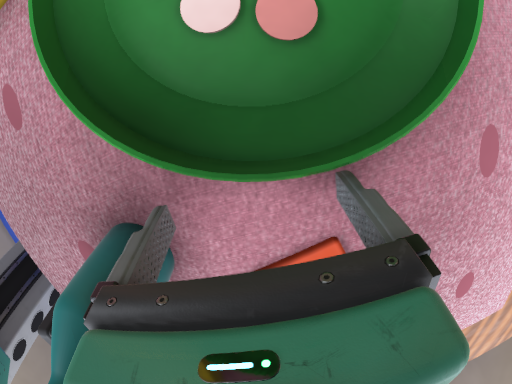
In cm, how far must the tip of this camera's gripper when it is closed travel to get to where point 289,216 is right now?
3.8

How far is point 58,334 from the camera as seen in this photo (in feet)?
0.344

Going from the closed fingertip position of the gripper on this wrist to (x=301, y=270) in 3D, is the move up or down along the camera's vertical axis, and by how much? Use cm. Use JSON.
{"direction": "down", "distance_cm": 1.7}

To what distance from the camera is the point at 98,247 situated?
0.560 feet

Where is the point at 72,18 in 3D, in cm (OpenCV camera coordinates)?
(-11.9, -11.2, 10.9)

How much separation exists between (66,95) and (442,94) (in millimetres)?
198

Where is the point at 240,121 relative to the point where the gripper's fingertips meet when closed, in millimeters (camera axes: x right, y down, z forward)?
(-6, -48, -16)

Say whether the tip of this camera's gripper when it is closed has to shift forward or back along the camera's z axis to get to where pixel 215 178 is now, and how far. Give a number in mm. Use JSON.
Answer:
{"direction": "back", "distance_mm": 40}

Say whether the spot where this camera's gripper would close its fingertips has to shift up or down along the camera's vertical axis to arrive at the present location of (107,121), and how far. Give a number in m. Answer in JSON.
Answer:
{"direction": "up", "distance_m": 0.046}

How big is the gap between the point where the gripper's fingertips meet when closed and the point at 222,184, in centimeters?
2.7

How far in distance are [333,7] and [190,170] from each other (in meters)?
0.127

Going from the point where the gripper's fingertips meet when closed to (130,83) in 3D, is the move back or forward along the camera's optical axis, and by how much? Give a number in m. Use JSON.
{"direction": "back", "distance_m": 0.027}

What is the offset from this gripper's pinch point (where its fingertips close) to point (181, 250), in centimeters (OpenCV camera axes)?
(-6.1, 4.4, 4.4)

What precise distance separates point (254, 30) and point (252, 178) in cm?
8.9

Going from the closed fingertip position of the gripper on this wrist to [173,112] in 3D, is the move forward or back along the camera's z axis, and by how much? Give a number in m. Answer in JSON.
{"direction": "back", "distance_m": 0.020}

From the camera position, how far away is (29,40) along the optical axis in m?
0.126

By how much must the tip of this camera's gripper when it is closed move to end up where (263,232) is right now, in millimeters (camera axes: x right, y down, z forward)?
(9, 25, 31)

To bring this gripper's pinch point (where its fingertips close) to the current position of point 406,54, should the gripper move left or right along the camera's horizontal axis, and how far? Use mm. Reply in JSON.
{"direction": "right", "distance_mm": 93}

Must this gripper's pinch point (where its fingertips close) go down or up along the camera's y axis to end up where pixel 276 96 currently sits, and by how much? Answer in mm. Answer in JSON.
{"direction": "up", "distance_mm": 64}

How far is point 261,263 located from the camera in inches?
8.29
